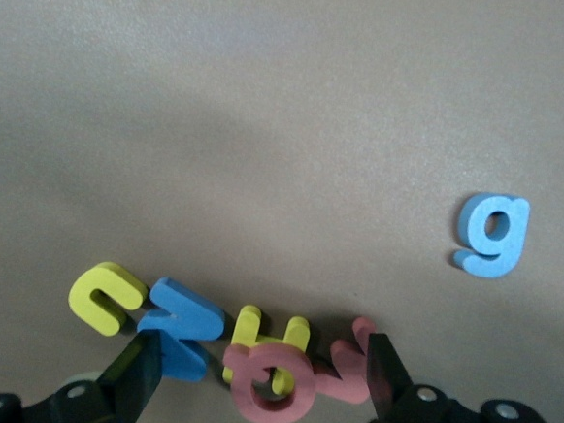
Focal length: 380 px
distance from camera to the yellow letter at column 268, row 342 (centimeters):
15
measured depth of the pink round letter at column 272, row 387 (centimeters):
15
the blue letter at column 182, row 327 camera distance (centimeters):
15
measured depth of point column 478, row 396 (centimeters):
16
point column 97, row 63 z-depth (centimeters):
14
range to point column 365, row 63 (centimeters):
14
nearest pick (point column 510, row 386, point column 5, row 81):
point column 5, row 81
